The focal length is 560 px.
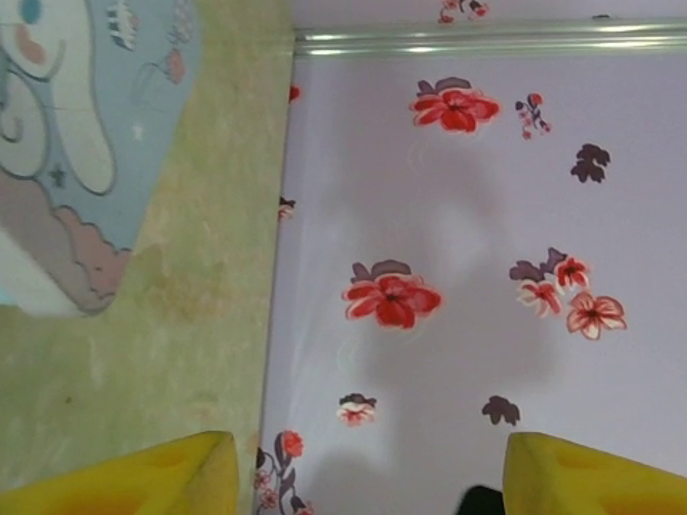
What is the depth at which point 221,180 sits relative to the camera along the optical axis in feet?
1.536

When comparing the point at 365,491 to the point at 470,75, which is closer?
the point at 365,491

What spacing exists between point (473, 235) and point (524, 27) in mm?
302

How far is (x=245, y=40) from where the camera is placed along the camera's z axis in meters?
0.533

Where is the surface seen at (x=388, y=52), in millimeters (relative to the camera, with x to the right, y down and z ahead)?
(64, -288, 781)

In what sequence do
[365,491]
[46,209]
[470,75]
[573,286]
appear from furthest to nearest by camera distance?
[470,75], [573,286], [365,491], [46,209]

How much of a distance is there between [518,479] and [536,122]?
2.387ft

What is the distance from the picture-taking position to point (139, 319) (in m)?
0.330

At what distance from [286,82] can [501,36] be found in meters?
0.307

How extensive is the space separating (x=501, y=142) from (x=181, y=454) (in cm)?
71.9

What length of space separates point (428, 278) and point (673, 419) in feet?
1.045

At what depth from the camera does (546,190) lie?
2.335ft

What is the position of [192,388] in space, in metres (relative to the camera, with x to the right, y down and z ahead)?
(-0.109, 0.095, 0.412)

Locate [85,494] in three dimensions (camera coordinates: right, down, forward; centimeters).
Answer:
(-3.3, 3.0, 7.2)

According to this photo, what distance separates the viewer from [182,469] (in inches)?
3.02

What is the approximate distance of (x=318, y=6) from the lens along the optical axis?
2.423ft

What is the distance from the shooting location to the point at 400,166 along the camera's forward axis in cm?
74.3

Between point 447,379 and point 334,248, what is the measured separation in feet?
0.702

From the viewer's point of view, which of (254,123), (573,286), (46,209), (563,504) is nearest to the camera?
(563,504)

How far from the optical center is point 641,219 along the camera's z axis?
27.08 inches

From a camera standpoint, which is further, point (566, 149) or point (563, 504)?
point (566, 149)

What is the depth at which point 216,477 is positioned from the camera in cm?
8.4

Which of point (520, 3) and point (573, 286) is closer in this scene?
point (573, 286)
